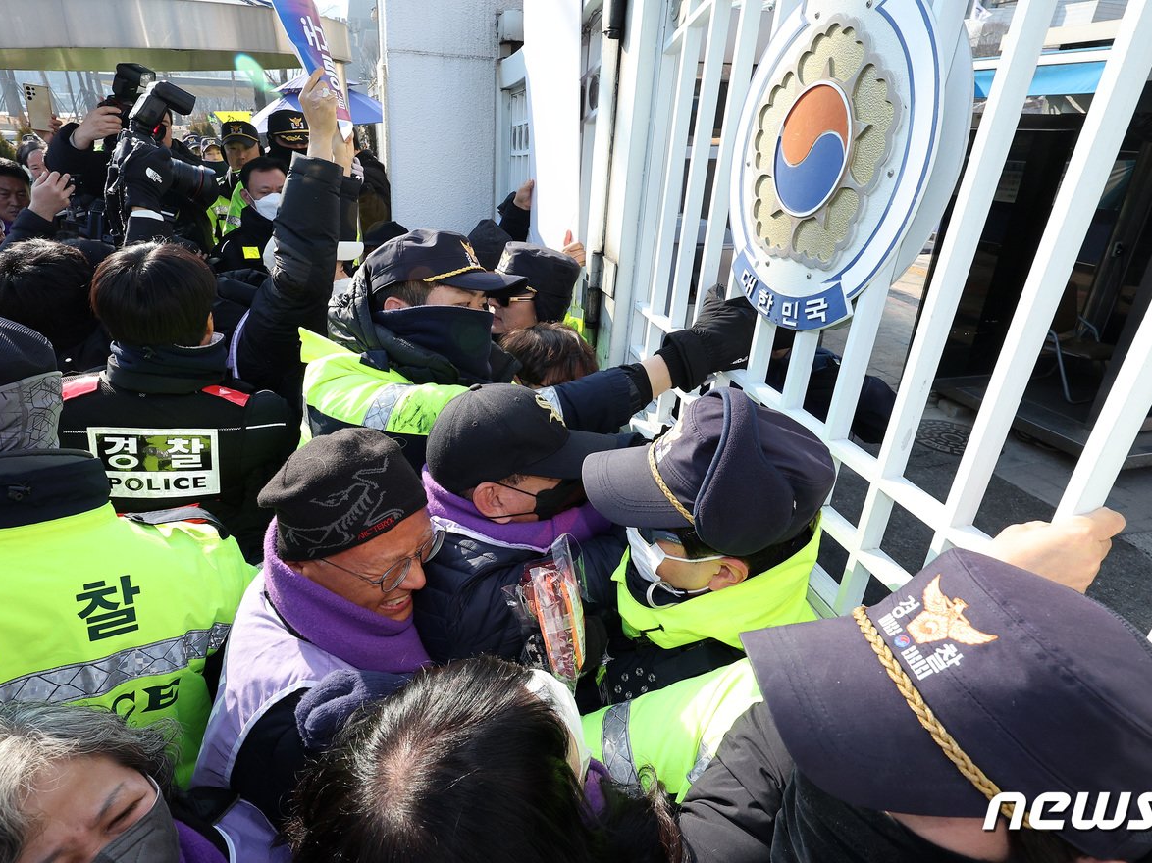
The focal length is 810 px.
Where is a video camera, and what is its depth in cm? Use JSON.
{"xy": [152, 127], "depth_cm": 224.0}
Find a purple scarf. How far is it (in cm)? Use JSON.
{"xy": [513, 531], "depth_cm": 99.0}
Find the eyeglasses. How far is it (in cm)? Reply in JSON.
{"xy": [400, 563], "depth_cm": 91.8}
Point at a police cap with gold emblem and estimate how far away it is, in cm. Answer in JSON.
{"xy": [984, 706], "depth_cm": 50.0}
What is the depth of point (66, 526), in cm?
84.1
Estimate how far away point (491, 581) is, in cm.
94.8
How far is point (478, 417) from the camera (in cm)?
94.9
